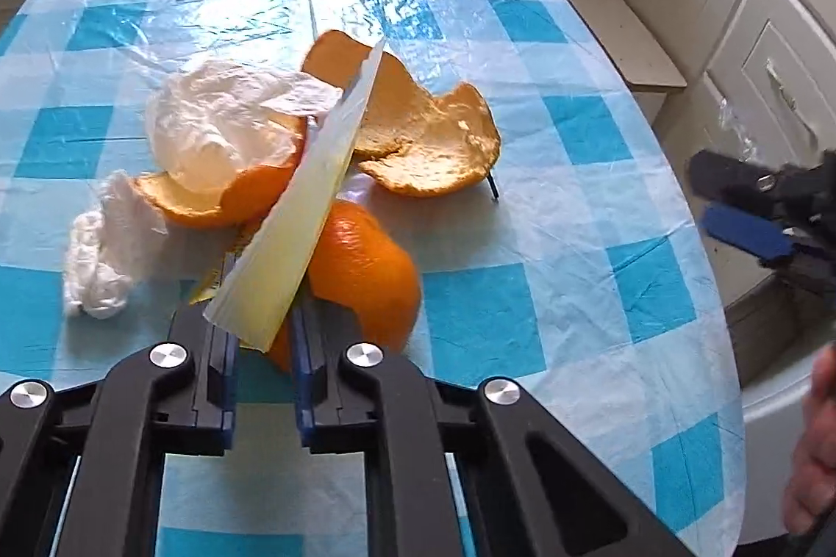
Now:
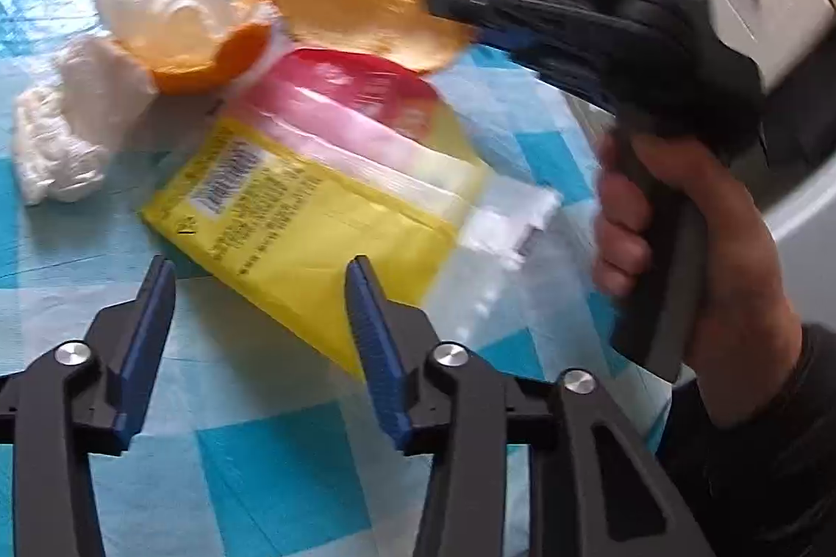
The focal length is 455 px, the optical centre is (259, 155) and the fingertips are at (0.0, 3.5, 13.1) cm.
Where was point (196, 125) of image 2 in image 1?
[220, 257]
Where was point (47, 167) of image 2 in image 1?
[78, 290]
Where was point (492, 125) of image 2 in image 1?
[577, 239]
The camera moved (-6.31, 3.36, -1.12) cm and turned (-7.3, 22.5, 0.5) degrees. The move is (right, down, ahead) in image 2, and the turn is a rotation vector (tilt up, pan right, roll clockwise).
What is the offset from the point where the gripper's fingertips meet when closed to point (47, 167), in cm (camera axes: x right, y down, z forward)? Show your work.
Same point in image 1: (78, 290)
Lens distortion: large, but it has little effect on this depth
Corrected for the turn = (78, 290) rotated by (7.3, -22.5, -0.5) degrees = (-169, 260)
Shift in x = -169 − 47 = -216 px
Pixels from centre = -169 − 259 = -428 px
Depth = (focal length × move right − pixels from centre × move ahead) / shift = (455 × (-6.31) − (-428) × (-1.12)) / (-216) = (-2871.05 − 479.36) / (-216) = -3350.41 / (-216) = 15.5 cm
Right of the camera ≈ -7.8 cm
Down from the camera ≈ 0.5 cm
From the fingertips = (right, down, depth) − fingertips = (-7.8, 0.5, 15.5) − (0.0, 3.5, 13.1) = (-7.8, -3.0, 2.4) cm
Is that point where the fingertips would close? no
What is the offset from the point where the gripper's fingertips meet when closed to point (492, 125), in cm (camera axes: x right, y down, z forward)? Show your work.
Same point in image 1: (577, 239)
Lens distortion: too large to triangulate
Estimated depth ≈ 25.2 cm
Right of the camera ≈ 14.4 cm
Down from the camera ≈ -1.9 cm
From the fingertips = (right, down, depth) − fingertips = (14.4, -1.9, 25.2) − (0.0, 3.5, 13.1) = (14.4, -5.4, 12.1) cm
Is that point where the fingertips would close? no
